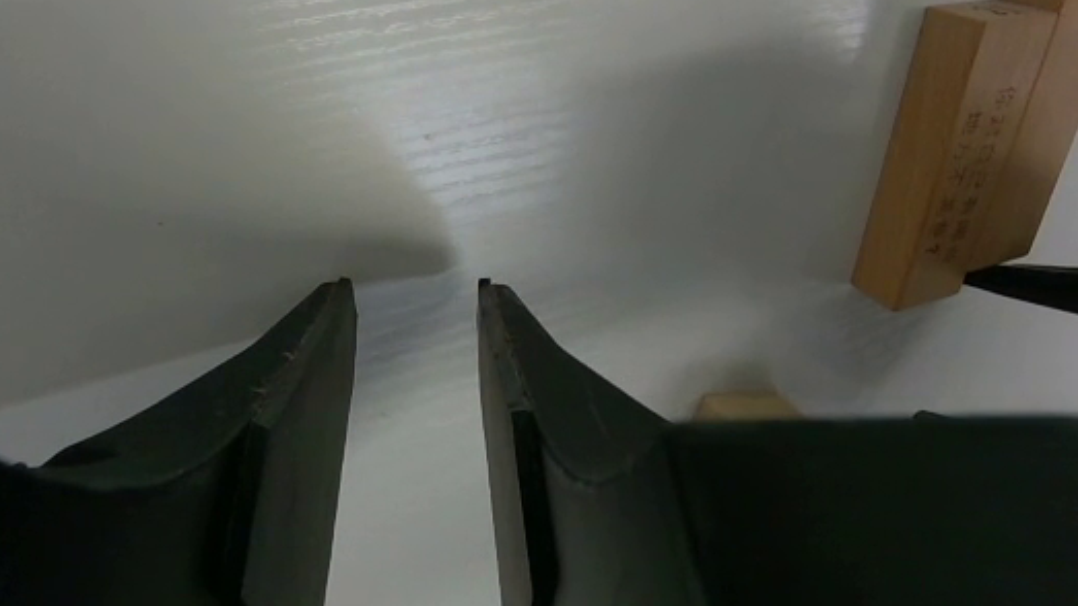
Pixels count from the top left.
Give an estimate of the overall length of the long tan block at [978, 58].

3.0 inches

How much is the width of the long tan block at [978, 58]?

1.1 inches

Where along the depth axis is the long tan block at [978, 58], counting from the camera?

6.8 inches

